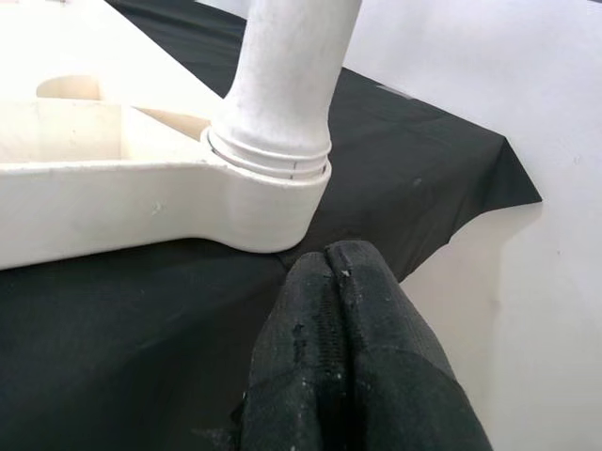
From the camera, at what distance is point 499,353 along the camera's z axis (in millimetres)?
649

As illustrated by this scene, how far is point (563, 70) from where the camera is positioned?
484 millimetres

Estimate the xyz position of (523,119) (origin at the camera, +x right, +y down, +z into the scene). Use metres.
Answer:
(0.301, -0.142, 0.524)

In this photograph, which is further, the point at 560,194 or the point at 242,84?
the point at 560,194

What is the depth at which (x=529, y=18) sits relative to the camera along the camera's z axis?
0.49 meters

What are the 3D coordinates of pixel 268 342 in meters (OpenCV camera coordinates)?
(-0.006, 0.020, 0.066)

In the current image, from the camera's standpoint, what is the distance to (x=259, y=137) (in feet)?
0.52

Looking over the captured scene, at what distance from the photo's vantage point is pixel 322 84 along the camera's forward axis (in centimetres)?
15.4

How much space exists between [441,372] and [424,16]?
2.021 ft

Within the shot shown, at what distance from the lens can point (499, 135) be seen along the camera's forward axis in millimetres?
532

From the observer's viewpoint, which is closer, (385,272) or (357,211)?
(385,272)

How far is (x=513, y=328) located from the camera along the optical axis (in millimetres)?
622

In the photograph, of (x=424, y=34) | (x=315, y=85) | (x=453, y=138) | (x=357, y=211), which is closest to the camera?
(x=315, y=85)

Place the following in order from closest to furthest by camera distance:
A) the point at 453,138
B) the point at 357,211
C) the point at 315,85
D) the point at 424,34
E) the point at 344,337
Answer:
the point at 344,337 → the point at 315,85 → the point at 357,211 → the point at 453,138 → the point at 424,34

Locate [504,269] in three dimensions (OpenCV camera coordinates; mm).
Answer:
(314, 72, 598)

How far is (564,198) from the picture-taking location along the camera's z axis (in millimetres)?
524

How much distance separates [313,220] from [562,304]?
52.7cm

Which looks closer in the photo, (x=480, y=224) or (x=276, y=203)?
(x=276, y=203)

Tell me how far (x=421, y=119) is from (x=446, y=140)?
6.2 centimetres

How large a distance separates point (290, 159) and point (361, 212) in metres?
0.10

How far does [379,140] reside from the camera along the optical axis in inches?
15.21

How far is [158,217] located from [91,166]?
0.122 ft
